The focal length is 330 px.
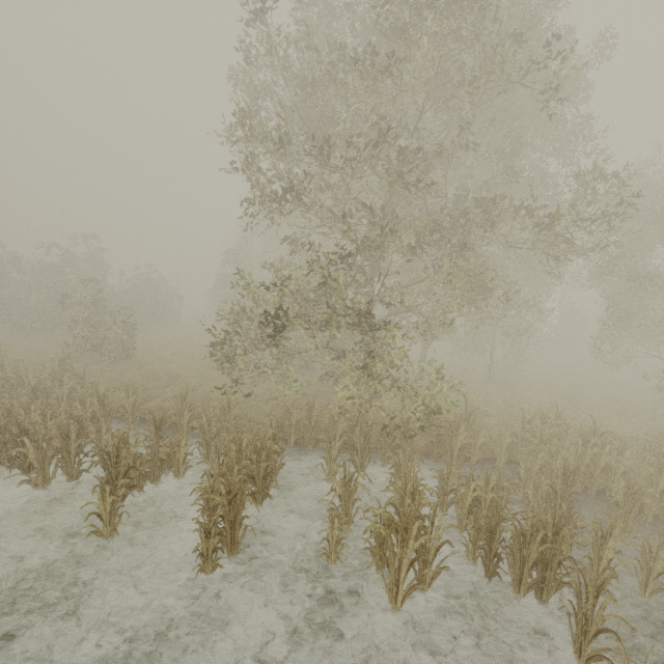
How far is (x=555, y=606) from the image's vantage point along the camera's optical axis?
5793 millimetres

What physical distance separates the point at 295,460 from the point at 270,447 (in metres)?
2.51

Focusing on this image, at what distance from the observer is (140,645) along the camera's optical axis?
193 inches

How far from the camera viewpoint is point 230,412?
10.1 m

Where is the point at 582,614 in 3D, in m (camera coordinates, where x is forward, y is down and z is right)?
(4.79, 4.08, 3.62)

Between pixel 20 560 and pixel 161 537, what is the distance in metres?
2.41

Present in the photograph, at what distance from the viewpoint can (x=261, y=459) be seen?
24.8ft

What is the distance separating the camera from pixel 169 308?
102ft

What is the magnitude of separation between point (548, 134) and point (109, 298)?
2815 cm

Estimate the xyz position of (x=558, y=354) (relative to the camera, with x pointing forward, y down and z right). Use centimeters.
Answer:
(2875, 193, 1963)

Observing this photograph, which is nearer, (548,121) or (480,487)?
(480,487)

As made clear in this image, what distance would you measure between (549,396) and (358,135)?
16077 mm

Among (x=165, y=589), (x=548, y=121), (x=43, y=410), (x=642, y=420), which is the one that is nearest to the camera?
(x=165, y=589)

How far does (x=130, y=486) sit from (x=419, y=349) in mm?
23591

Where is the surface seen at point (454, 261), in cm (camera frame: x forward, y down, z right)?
(876, -185, 324)

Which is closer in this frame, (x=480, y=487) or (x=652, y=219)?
(x=480, y=487)

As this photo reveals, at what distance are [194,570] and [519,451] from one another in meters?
9.46

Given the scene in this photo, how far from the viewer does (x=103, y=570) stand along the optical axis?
20.1 feet

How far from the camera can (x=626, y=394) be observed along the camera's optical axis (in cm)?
1723

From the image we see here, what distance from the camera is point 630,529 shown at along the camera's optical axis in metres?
7.10

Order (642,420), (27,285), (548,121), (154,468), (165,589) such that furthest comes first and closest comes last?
(27,285) → (642,420) → (548,121) → (154,468) → (165,589)

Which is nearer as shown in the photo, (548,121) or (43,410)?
(43,410)

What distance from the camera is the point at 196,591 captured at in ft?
18.9
